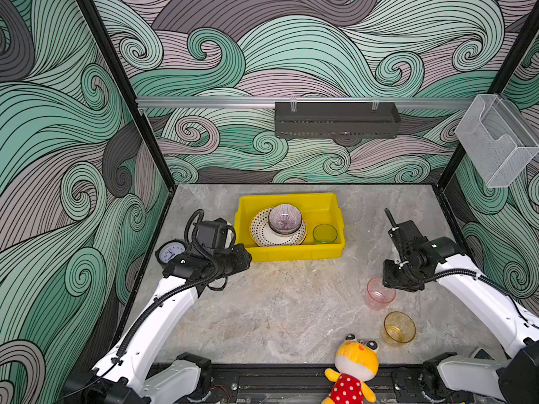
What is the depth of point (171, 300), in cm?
48.8
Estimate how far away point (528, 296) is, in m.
0.825
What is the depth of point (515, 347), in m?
0.424
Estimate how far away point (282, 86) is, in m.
0.950
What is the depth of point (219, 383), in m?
0.749
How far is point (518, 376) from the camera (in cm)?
41.5
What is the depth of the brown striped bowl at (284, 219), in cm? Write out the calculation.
Endpoints: (268, 219), (301, 219)
Actual span ≈ 11.9 cm
Span in pixels = 301 − 268 = 33 px
Focal length ≈ 280 px
Distance from the camera = focal length × actual span ÷ span in pixels = 280 × 11.9 ÷ 33 = 101.0 cm
